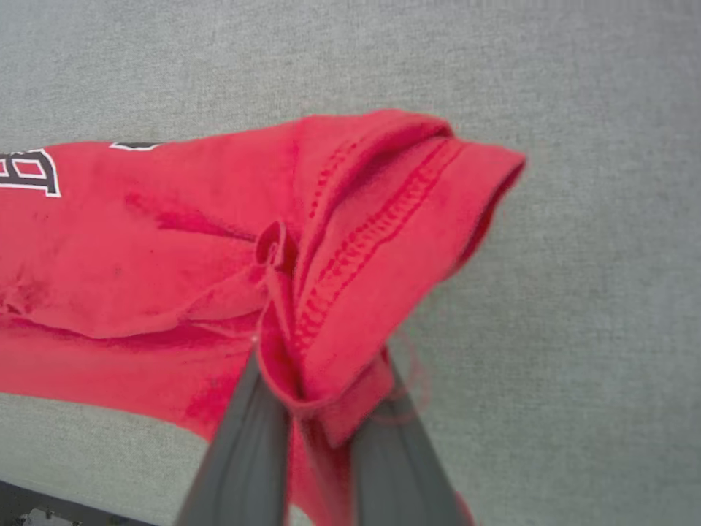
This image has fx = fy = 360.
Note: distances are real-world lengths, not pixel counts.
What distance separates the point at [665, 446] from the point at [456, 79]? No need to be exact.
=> 0.17 metres
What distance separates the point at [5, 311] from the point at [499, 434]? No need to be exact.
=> 0.25 metres
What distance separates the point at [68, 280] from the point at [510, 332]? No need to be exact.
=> 0.21 metres
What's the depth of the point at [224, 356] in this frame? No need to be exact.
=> 0.16 metres
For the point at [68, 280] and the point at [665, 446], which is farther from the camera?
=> the point at [68, 280]
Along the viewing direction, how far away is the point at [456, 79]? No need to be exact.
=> 0.16 metres
